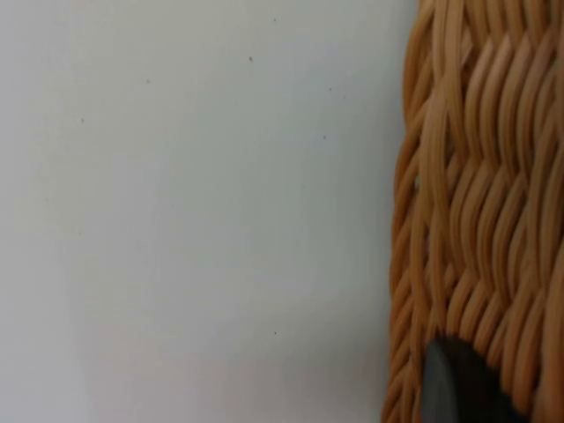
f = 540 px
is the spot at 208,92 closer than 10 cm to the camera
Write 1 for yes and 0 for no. 0
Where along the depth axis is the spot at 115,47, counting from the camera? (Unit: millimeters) Approximately 145 mm.
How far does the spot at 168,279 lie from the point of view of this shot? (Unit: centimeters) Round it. 17 cm.
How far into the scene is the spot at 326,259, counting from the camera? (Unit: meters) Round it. 0.20 m from the camera.
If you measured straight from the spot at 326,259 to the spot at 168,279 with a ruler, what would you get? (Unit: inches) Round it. Looks like 2 in.
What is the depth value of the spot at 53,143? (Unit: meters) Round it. It's roughly 0.15 m from the lens.
